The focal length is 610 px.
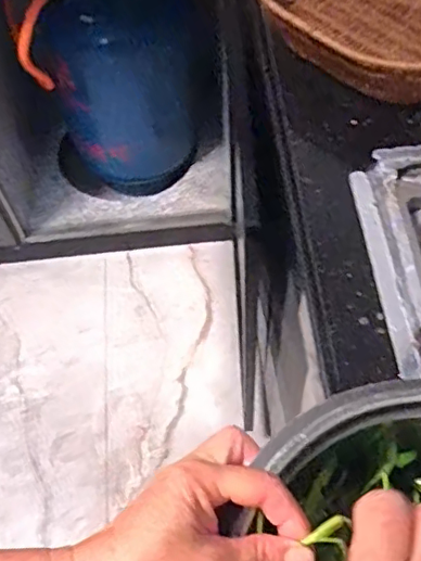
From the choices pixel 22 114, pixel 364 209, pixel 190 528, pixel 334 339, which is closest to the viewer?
pixel 190 528

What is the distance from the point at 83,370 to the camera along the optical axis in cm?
132.6

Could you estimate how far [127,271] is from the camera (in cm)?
149.4

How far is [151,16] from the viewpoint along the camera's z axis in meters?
1.196

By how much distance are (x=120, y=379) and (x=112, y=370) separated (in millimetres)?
28

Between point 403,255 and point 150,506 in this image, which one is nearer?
point 150,506

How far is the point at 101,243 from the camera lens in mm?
1489

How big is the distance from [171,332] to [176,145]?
0.451 meters

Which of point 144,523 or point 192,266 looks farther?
point 192,266

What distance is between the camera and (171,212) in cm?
146.2

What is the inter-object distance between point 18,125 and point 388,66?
1028 millimetres

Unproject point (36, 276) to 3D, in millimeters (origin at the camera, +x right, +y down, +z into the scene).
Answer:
(-424, -9, 1490)

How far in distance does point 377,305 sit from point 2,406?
1.032 m

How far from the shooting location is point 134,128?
4.708ft

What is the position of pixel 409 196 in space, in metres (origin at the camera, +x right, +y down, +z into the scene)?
(0.192, -0.080, 0.593)

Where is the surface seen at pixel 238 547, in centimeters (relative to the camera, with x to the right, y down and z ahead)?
(1.3, 12.6, 27.8)

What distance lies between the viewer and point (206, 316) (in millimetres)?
1393

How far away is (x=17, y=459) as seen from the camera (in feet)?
4.104

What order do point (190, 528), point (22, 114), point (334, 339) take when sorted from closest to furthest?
point (190, 528)
point (334, 339)
point (22, 114)

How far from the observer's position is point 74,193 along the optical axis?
5.061 feet

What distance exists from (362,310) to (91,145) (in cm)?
109.1

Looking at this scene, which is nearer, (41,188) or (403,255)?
(403,255)

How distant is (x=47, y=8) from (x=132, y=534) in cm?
102.2
